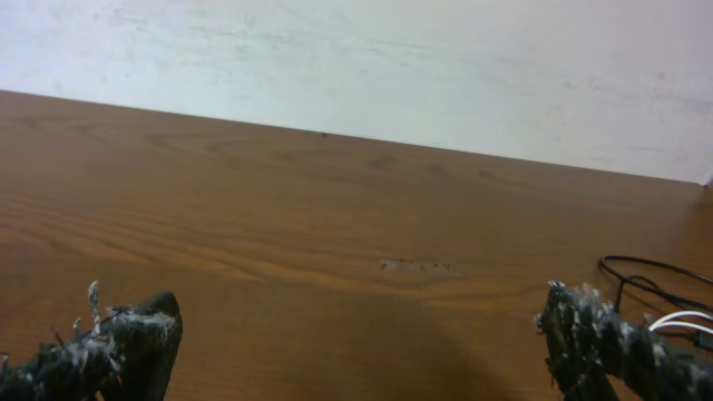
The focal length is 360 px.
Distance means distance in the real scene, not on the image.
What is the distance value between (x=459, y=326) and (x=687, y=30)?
21.08 inches

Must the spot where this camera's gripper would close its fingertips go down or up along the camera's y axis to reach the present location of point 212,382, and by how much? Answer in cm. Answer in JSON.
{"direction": "down", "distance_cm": 8.8}

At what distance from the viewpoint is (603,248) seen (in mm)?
412

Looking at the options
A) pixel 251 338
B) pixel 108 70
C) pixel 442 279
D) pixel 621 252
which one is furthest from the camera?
pixel 108 70

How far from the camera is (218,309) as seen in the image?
0.289m

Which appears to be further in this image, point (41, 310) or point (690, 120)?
point (690, 120)

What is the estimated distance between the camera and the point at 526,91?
54.3 centimetres

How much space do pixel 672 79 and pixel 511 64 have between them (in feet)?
0.769

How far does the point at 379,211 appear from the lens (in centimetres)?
42.9

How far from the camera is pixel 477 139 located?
588mm

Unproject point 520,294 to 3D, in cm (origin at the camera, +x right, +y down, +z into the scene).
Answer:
(15.8, 9.0, 33.9)

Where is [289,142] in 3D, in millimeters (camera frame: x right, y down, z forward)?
(-99, -87, 557)

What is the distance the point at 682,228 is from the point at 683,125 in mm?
192

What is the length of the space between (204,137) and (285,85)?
147mm

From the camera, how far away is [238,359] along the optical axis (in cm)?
25.6

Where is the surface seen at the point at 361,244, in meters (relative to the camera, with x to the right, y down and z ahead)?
(0.008, 0.047, 0.375)

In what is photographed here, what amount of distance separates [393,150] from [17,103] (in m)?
0.606

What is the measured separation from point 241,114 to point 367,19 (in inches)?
9.78

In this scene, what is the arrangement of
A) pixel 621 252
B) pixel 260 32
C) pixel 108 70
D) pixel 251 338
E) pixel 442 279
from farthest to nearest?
1. pixel 108 70
2. pixel 260 32
3. pixel 621 252
4. pixel 442 279
5. pixel 251 338

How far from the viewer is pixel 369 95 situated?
0.562 meters

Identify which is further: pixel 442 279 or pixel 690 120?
pixel 690 120

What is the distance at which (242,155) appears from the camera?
1.663ft

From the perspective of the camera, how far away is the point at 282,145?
0.547 m

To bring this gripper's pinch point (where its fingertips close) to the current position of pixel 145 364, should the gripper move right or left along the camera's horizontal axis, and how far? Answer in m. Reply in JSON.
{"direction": "left", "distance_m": 0.047}

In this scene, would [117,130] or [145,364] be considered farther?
[117,130]

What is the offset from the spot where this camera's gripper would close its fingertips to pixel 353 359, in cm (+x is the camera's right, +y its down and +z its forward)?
(0.0, 8.3, 17.1)

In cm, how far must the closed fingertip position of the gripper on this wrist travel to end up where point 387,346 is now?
20.1
